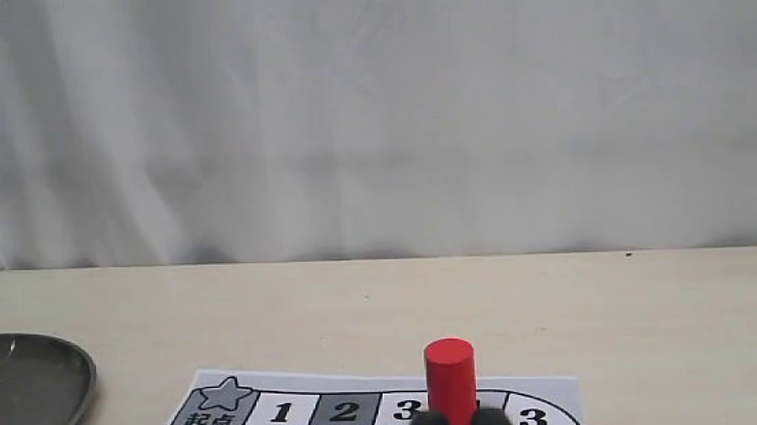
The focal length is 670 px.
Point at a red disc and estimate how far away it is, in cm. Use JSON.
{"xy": [449, 357], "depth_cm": 44.6}
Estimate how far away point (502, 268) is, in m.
0.701
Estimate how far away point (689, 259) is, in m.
0.693
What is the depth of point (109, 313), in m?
0.653
